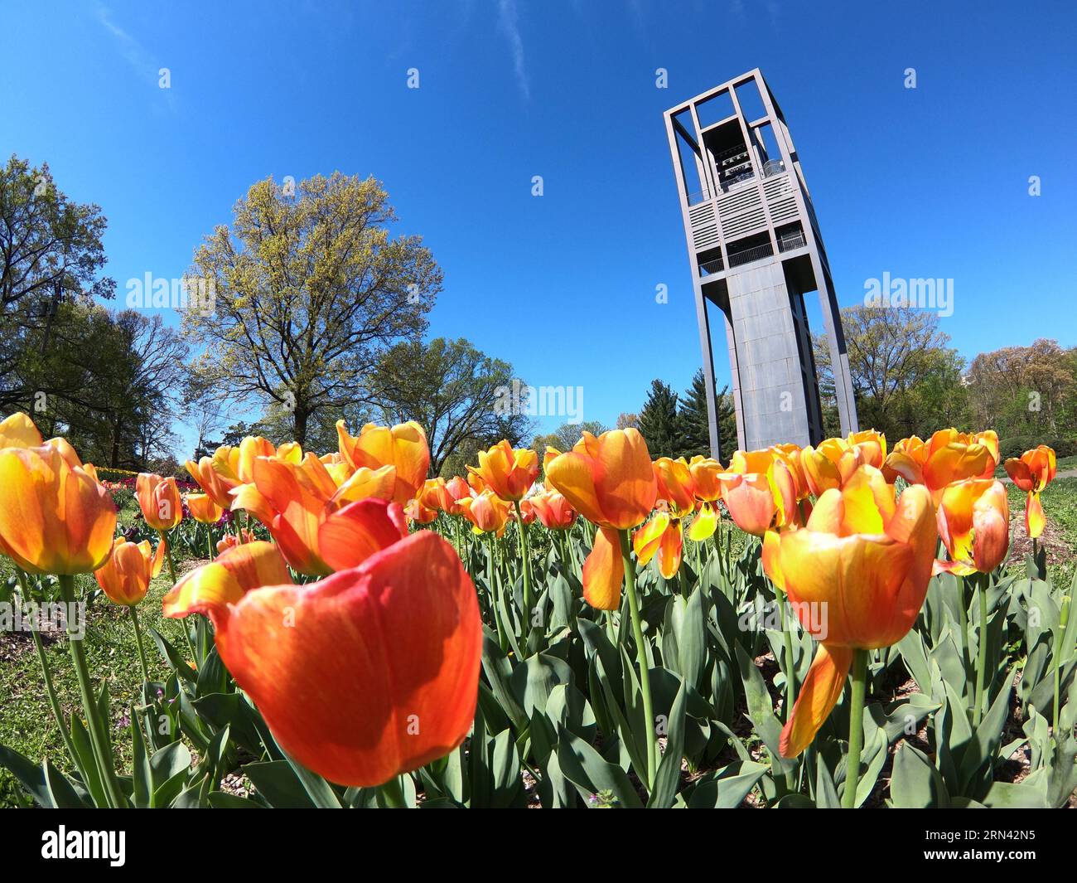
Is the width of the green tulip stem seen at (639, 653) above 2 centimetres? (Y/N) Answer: N
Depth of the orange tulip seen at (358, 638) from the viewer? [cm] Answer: 18.1 centimetres
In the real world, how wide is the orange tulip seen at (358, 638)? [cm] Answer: 6.8 centimetres
